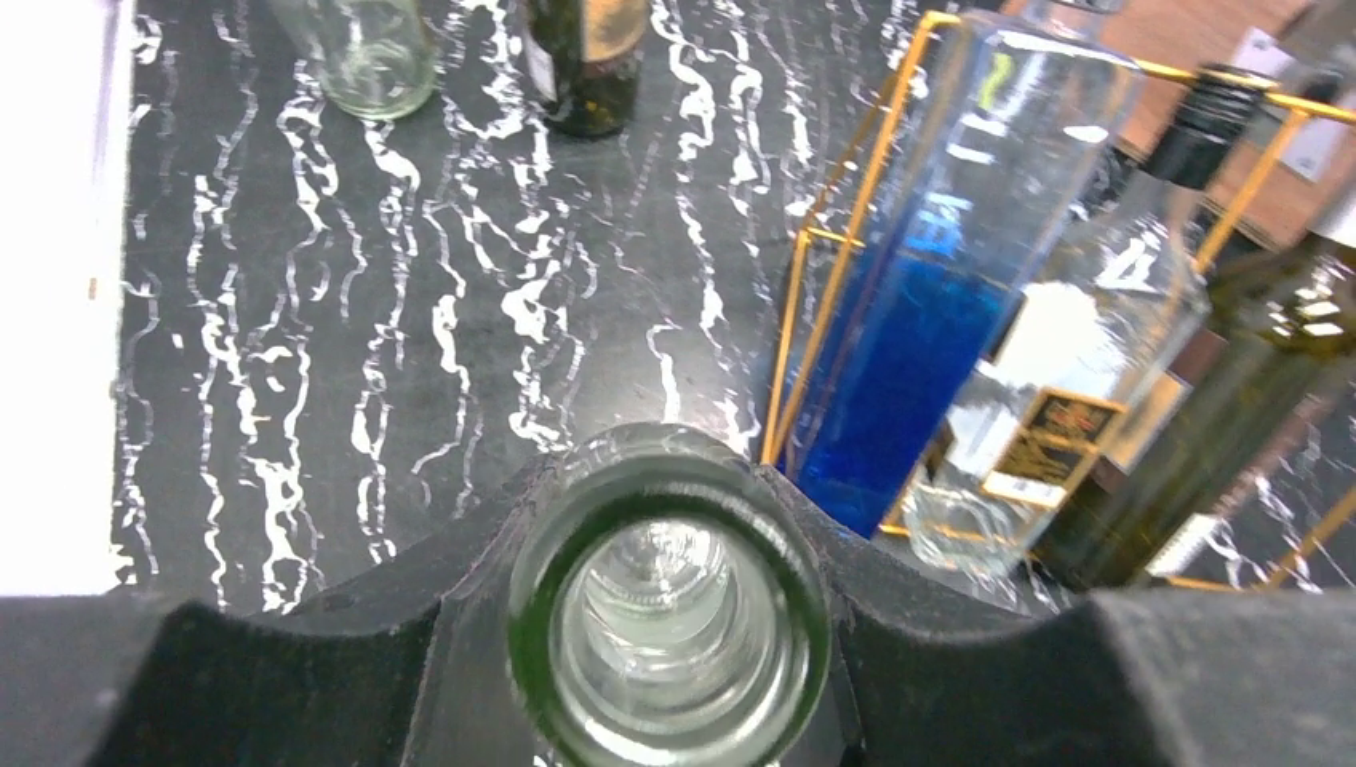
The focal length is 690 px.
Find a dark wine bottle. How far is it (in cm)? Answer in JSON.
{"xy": [581, 40], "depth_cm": 39.4}
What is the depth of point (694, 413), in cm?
45.6
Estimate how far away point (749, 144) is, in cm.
50.4
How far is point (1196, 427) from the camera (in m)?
0.340
